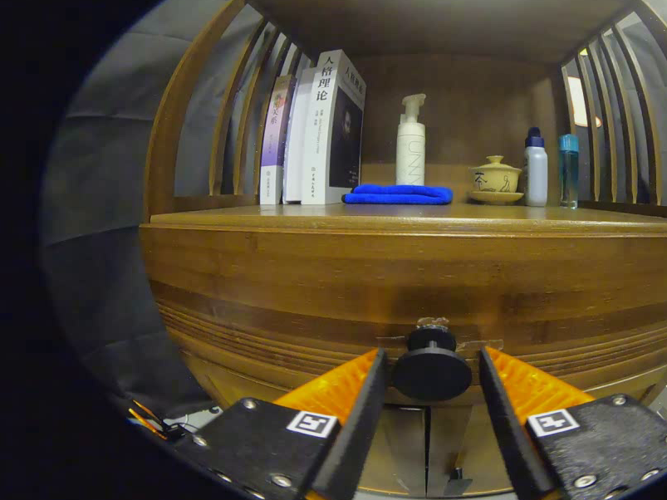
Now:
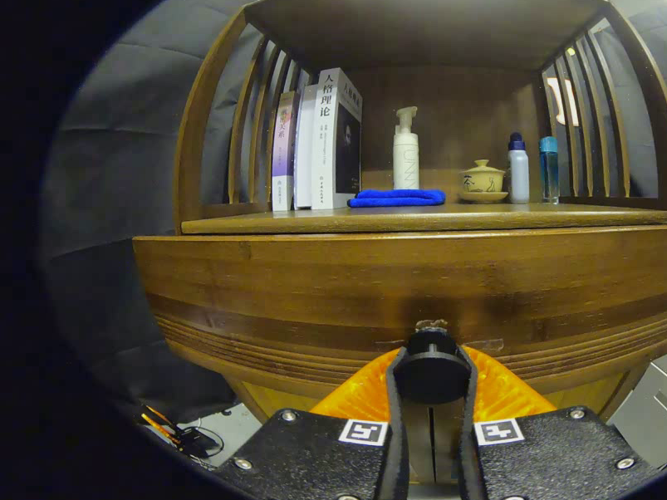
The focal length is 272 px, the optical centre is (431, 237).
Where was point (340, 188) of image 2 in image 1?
[334, 182]
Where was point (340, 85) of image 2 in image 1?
[340, 68]
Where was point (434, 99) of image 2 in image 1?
[444, 89]
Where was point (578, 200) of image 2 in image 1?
[599, 205]
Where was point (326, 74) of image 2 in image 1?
[326, 56]
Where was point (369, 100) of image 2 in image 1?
[373, 87]
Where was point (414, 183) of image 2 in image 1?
[419, 179]
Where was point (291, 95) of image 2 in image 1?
[287, 79]
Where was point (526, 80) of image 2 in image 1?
[544, 74]
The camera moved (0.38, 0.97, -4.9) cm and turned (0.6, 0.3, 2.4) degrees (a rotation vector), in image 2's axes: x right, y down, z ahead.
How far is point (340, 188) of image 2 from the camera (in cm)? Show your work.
In image 1: (334, 182)
Lens distortion: too large to triangulate
Depth by eye: about 40.5 cm
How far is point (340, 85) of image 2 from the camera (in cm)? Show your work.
In image 1: (340, 68)
Lens distortion: too large to triangulate
Depth by eye: about 35.5 cm
